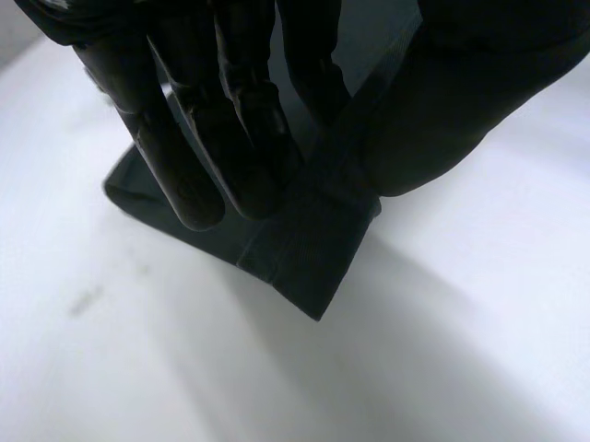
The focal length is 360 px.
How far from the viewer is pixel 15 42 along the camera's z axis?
0.590 meters

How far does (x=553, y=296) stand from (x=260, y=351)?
5.32 inches

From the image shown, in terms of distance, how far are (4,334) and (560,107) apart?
0.387 m

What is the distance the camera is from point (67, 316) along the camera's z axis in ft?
0.807

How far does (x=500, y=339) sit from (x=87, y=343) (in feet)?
0.764

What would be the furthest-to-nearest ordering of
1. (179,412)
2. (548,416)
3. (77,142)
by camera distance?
(77,142)
(179,412)
(548,416)

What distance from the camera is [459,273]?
0.168 meters

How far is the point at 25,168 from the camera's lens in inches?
15.14

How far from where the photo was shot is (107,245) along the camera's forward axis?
0.879 feet

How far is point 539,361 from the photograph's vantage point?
14.2 centimetres

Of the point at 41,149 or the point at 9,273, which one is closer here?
the point at 9,273

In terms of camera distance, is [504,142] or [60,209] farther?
[60,209]

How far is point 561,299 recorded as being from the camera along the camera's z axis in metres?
0.149

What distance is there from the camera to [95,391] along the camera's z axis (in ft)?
0.681

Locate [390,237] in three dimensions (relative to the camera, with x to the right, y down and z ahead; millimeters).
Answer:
(49, 7, 189)

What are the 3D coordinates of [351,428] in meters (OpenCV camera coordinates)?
(0.024, 0.087, 0.153)

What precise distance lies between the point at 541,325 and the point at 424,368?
5.1 centimetres

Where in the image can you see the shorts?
[310,250]
